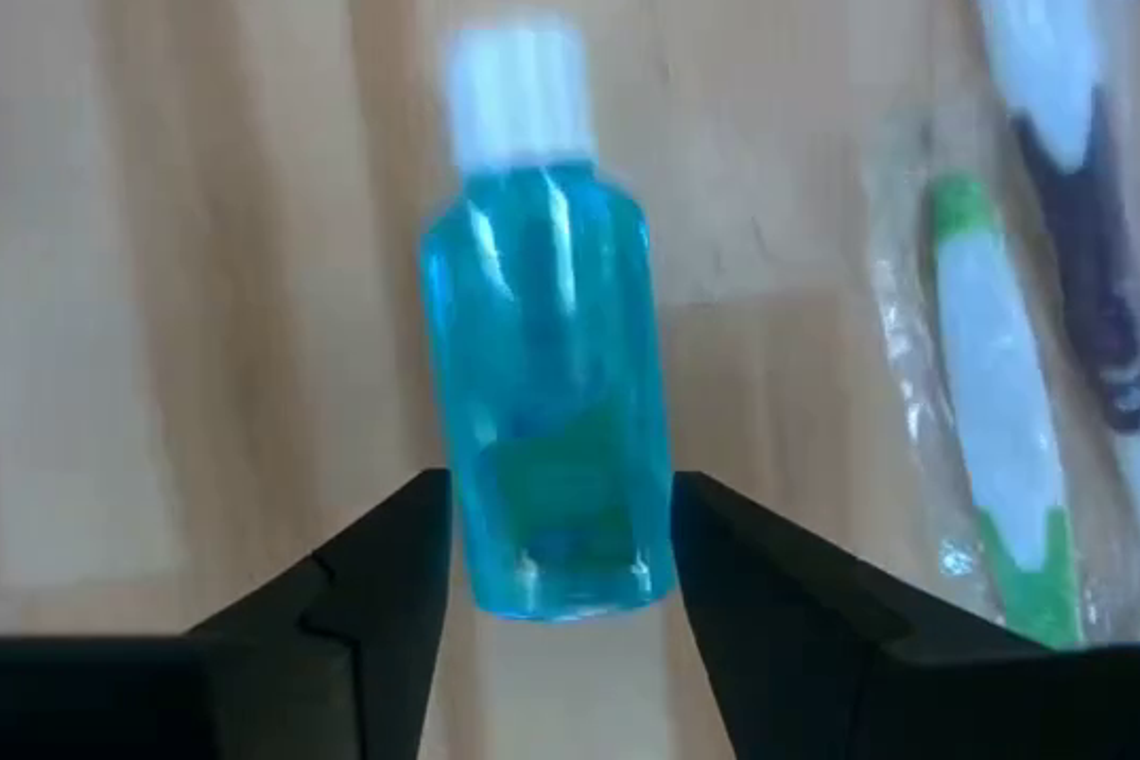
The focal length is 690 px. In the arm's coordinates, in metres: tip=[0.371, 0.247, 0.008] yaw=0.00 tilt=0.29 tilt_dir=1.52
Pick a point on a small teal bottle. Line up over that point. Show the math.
Small teal bottle: at (544, 400)
Spot straight below the gripper: (562, 498)
Error right in the image ~ -0.003 m
Error up in the image ~ 0.016 m
Image right, in the arm's axes = (cos(yaw), sin(yaw)) = (cos(0.00), sin(0.00)) = (1.000, 0.000)
Image up, in the arm's axes = (-sin(yaw), cos(yaw)) = (0.000, 1.000)
Move = error right * image right + error up * image up = -0.003 * (1.000, 0.000) + 0.016 * (0.000, 1.000) = (-0.003, 0.016) m
Goal = tip + move = (0.371, 0.247) + (-0.003, 0.016) = (0.368, 0.263) m
Distance to move = sqrt((-0.003)**2 + 0.016**2) = 0.016 m
Already lined up (within 0.02 m)? 0.016 < 0.02, so yes
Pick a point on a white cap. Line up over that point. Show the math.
White cap: at (519, 92)
Spot straight below the gripper: (562, 498)
Error right in the image ~ -0.007 m
Error up in the image ~ 0.060 m
Image right, in the arm's axes = (cos(yaw), sin(yaw)) = (cos(0.00), sin(0.00)) = (1.000, 0.000)
Image up, in the arm's axes = (-sin(yaw), cos(yaw)) = (0.000, 1.000)
Move = error right * image right + error up * image up = -0.007 * (1.000, 0.000) + 0.060 * (0.000, 1.000) = (-0.007, 0.060) m
Goal = tip + move = (0.371, 0.247) + (-0.007, 0.060) = (0.364, 0.307) m
Distance to move = sqrt((-0.007)**2 + 0.060**2) = 0.060 m
Already lined up (within 0.02 m)? 0.060 >= 0.02, so no
